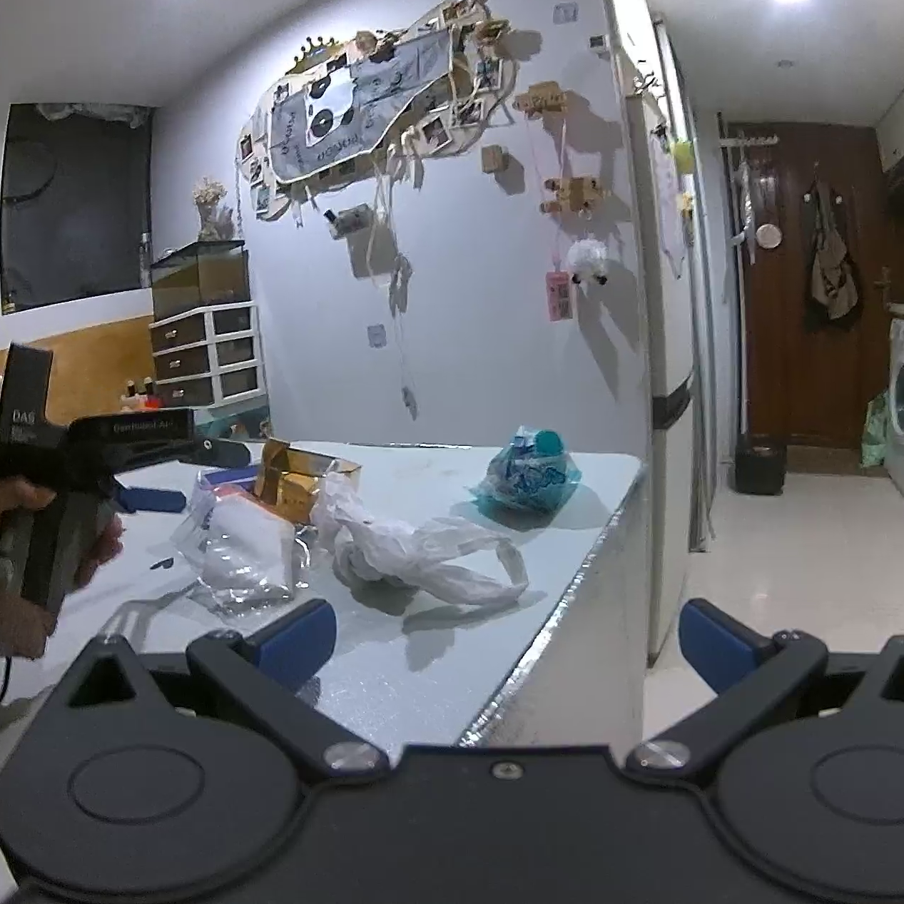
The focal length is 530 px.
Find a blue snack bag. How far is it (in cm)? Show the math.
Position in the image: (534, 474)
Endpoints: (505, 506), (562, 443)
Apparent size = √((562 - 505)² + (506 - 443)²) = 85 px
Actual size ≈ 7.0 cm
Depth = focal length × actual size / apparent size = 530 × 7.0 / 85 = 43.6 cm
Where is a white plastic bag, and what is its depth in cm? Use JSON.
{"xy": [371, 549], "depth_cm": 30.5}
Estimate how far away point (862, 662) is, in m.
0.076
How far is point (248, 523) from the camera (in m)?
0.371
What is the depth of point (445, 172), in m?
1.089
